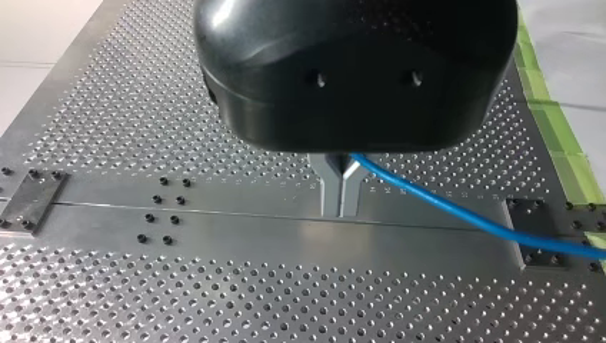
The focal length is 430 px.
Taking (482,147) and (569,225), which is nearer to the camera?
(569,225)

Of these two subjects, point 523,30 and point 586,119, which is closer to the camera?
point 586,119

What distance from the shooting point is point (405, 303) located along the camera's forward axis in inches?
18.54

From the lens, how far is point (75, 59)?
752mm

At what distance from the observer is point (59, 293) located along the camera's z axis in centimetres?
47.1

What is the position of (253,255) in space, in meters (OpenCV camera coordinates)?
(-0.063, 0.082, 0.506)

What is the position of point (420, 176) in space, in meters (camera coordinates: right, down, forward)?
(0.154, -0.012, 0.591)

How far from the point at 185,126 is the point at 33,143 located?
8.26 inches

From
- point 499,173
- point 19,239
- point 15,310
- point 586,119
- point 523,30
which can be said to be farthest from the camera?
point 523,30

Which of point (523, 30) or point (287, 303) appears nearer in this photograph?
point (287, 303)

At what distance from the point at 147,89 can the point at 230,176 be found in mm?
242

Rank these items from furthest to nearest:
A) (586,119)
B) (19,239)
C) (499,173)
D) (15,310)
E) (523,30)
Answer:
(523,30)
(586,119)
(499,173)
(19,239)
(15,310)

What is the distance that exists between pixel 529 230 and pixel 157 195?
46.7 centimetres

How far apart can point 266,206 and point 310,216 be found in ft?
0.192

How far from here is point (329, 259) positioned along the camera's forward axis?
0.505 metres

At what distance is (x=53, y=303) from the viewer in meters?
0.464

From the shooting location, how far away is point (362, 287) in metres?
0.483

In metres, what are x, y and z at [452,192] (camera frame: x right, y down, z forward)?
(0.191, 0.010, 0.575)

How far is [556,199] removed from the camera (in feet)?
1.866

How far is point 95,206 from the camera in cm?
54.8

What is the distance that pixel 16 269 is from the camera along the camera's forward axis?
0.488 meters

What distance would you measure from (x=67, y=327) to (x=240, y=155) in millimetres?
293

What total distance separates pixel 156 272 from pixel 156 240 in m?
0.042
